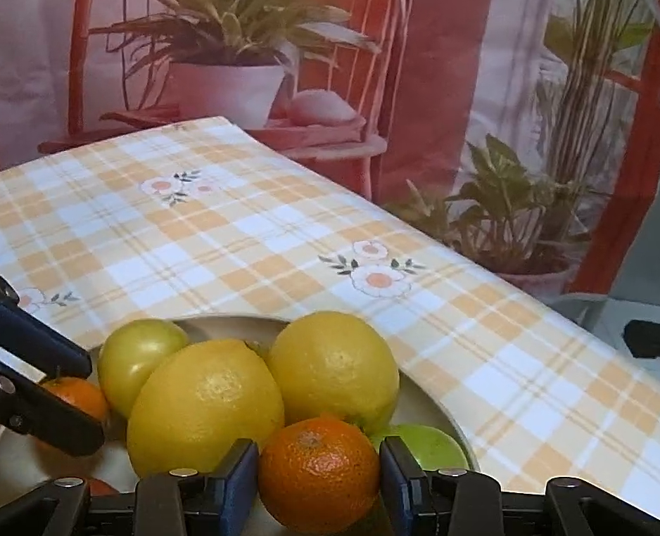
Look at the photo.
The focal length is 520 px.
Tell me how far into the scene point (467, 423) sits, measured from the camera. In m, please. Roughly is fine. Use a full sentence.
The distance from the camera to point (467, 423) is 0.25 meters.
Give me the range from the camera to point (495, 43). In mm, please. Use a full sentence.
From the viewpoint of this photo, point (495, 43) is 637 millimeters away.
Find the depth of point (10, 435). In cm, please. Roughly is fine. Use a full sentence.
Seen from the camera, point (10, 435) lies at a depth of 18 centimeters.
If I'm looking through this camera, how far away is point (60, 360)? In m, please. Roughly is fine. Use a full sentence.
Measured from the camera, point (60, 360) is 0.20 meters away.
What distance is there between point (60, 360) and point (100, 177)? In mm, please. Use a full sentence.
The estimated distance from point (100, 177) to point (60, 360) is 287 millimeters.
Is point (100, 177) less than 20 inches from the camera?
Yes
